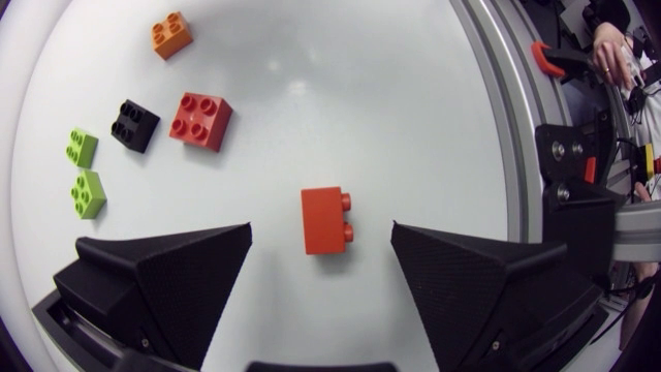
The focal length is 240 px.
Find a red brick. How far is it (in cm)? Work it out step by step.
Position in the image: (324, 219)
Edges: (324, 187), (329, 254)
Span in the image = √((329 - 324)² + (254 - 187)²) = 67 px
Physical span ≈ 3.2 cm
Depth = focal length · physical span / span in the image = 240 · 3.2 / 67 = 11.5 cm
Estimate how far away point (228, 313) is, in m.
0.129
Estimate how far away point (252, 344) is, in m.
0.126
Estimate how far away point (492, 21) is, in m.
0.120
